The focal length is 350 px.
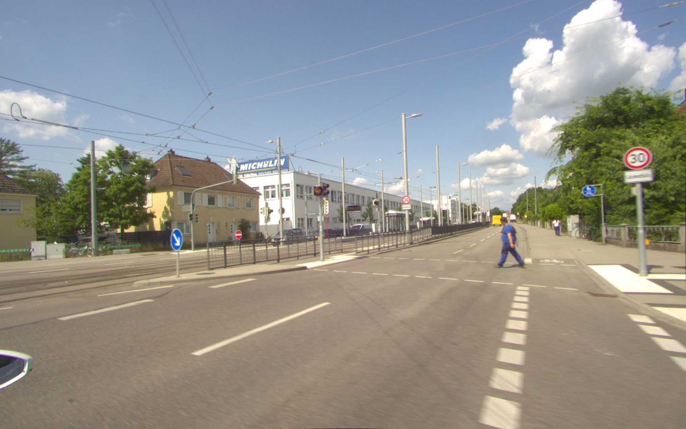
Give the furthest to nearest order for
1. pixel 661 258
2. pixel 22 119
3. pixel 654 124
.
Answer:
pixel 654 124 → pixel 661 258 → pixel 22 119

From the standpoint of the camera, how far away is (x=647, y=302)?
676 centimetres

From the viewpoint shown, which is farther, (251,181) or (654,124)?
(251,181)

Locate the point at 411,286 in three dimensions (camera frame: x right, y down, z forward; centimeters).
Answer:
(168, 155, 873)

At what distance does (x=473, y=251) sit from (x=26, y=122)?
20.1m

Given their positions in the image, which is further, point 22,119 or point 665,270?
point 22,119

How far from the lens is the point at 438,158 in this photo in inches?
1358

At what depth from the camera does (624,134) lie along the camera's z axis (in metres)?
22.6

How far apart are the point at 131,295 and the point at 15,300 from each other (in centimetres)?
298

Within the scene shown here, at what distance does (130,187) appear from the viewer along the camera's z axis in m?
29.6

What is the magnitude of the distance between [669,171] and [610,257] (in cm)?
630

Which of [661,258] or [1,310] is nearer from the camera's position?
[1,310]

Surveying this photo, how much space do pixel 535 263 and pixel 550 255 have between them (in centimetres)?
322

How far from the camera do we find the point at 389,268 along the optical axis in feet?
40.2

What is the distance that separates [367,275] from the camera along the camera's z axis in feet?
34.6

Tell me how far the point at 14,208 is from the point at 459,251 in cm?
4336

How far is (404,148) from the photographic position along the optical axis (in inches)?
960

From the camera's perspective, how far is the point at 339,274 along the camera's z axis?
35.6 feet

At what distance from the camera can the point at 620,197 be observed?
17.3 meters

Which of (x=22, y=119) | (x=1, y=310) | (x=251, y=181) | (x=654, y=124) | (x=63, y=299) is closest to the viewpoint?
(x=1, y=310)

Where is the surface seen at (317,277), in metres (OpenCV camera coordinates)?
(-0.75, 1.56, 10.16)

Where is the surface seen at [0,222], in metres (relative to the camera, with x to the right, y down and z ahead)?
(-33.84, 0.15, 34.57)

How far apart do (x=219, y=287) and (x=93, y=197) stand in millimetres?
26381
